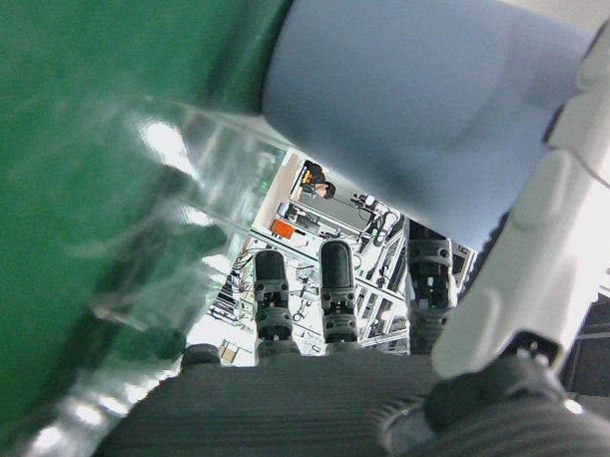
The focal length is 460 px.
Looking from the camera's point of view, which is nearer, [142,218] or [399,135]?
[142,218]

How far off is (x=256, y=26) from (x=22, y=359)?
7.7 centimetres

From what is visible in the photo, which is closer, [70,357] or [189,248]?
[70,357]

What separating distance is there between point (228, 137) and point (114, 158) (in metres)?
0.059

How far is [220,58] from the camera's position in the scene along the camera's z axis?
87mm

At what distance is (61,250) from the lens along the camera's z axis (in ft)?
0.207

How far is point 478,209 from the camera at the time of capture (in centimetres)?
11.7

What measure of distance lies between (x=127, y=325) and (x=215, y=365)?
23 mm

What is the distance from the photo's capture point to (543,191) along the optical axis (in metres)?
0.073

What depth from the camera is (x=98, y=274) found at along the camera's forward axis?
79mm

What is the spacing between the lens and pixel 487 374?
6.8 cm

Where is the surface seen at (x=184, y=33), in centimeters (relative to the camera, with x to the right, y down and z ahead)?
(-1.8, -2.9, 6.8)

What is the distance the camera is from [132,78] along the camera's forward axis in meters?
0.060

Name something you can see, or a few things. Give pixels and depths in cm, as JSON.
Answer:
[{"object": "cup", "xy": [424, 109], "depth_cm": 11.2}]

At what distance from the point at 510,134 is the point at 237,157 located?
0.257ft

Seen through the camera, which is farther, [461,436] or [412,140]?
[412,140]

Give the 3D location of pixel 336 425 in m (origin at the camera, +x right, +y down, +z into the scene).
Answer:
(0.006, 0.034, 0.080)

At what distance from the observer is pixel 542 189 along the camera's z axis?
7.3 cm
